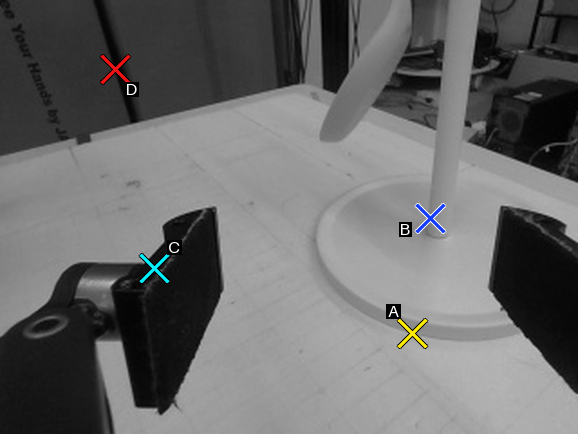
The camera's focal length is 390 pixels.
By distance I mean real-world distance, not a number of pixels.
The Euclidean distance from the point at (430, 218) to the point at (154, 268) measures 28 cm.
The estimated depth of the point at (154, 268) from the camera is 7 cm.
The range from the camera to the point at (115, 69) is 159 cm.
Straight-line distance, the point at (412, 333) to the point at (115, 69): 167 cm.
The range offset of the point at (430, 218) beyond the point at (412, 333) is 6 cm.
